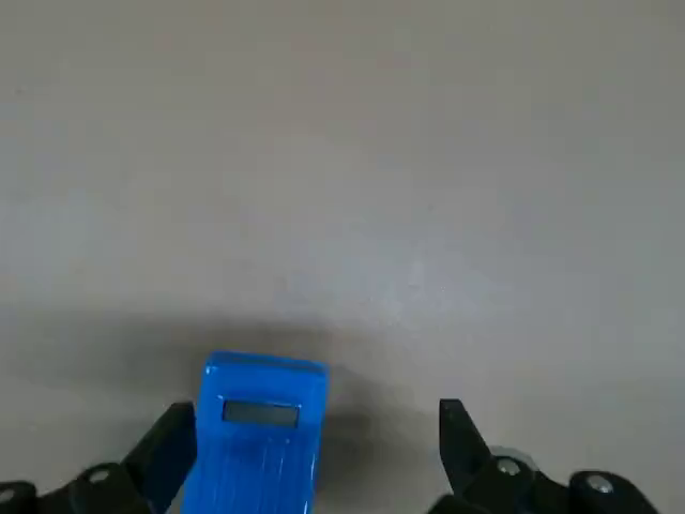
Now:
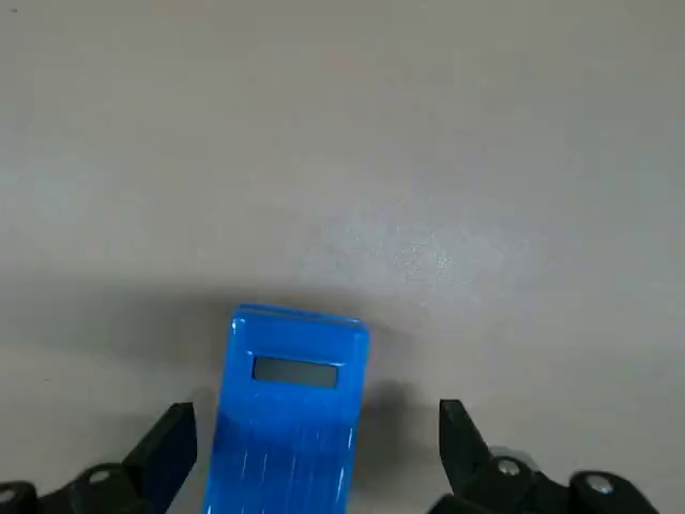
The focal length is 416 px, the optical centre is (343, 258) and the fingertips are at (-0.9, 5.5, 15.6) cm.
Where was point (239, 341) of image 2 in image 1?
[211, 385]
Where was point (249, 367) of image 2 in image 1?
[220, 410]
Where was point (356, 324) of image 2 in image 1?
[315, 369]
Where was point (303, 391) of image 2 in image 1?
[267, 429]
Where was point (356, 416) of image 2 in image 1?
[317, 446]
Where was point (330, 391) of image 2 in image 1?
[291, 428]
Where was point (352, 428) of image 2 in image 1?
[314, 454]
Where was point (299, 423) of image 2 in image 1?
[264, 453]
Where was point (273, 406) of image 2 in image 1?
[241, 441]
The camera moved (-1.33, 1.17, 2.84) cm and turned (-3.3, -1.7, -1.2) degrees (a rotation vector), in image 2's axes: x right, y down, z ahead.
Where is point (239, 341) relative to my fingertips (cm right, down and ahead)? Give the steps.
In image 1: (211, 385)
Lens distortion: small
Without the rotation = (211, 385) rotated by (3.3, 1.7, 1.2) degrees = (224, 356)
Shift in x = 224 - 239 = -15 px
Pixels from centre = 224 - 343 = -119 px
Depth = (focal length * move right - pixels from centre * move ahead) / shift = (416 * (-1.33) - (-119) * 2.84) / (-15) = (-553.28 - (-337.96)) / (-15) = -215.32 / (-15) = 14.4 cm
Right of the camera = (x - centre x) * depth / focal length = (239 - 343) * 14.4 / 416 = -3.6 cm
Down from the camera = (y - centre y) * depth / focal length = (341 - 258) * 14.4 / 416 = 2.9 cm
Offset = (right, down, depth) - fingertips = (-3.6, 2.9, 14.4) - (-0.9, 5.5, 15.6) = (-2.7, -2.6, -1.2) cm
Between the fingers? no
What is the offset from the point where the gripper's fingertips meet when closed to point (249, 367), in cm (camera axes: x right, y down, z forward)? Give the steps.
In image 1: (220, 410)
Lens distortion: small, but the point shifts too little to triangulate reliably
Depth by eye ≈ 14.4 cm
Right of the camera = (x - centre x) * depth / focal length = (249 - 343) * 14.4 / 416 = -3.3 cm
Down from the camera = (y - centre y) * depth / focal length = (367 - 258) * 14.4 / 416 = 3.8 cm
Offset = (right, down, depth) - fingertips = (-3.3, 3.8, 14.4) - (-0.9, 5.5, 15.6) = (-2.4, -1.7, -1.2) cm
Between the fingers? no
